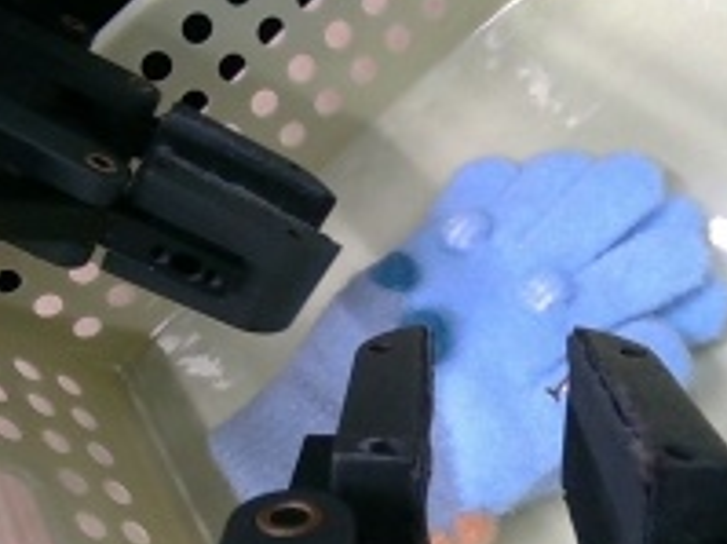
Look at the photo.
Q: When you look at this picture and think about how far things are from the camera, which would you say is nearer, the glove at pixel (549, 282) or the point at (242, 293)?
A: Should be the point at (242, 293).
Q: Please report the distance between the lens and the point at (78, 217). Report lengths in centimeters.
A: Its depth is about 13.8 cm.
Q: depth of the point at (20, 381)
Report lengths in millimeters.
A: 231 mm, roughly.
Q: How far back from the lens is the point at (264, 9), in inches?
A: Somewhere near 9.1 in.
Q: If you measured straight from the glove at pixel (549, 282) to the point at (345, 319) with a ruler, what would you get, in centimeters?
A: Estimated: 5.3 cm.
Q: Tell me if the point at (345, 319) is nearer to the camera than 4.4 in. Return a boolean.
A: False
